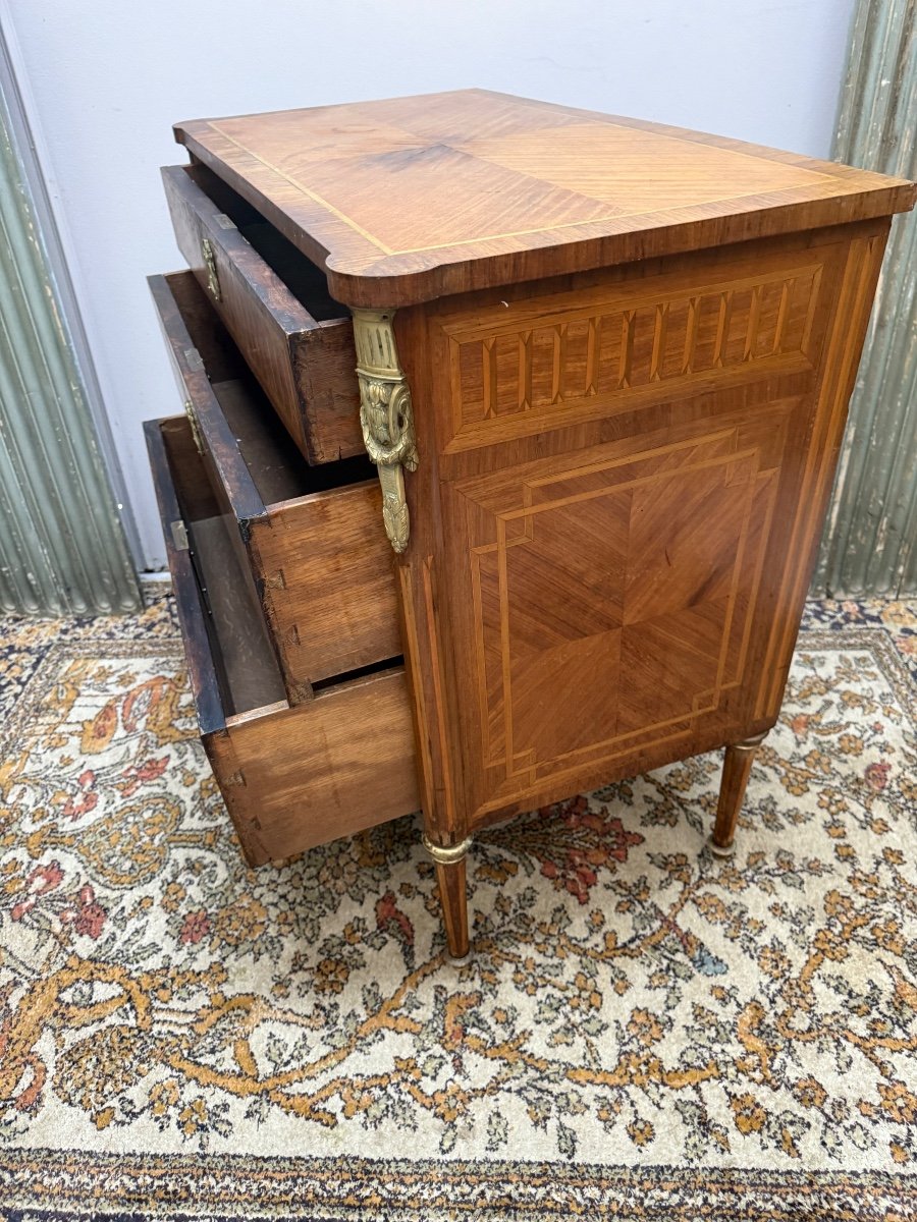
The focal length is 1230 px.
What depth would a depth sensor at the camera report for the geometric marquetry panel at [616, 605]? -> ~4.4 ft
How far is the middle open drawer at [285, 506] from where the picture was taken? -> ~3.9 ft
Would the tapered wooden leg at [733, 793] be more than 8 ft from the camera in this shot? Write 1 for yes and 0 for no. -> 0
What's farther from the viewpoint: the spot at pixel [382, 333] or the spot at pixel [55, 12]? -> the spot at pixel [55, 12]
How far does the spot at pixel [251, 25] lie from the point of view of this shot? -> ~6.1 ft
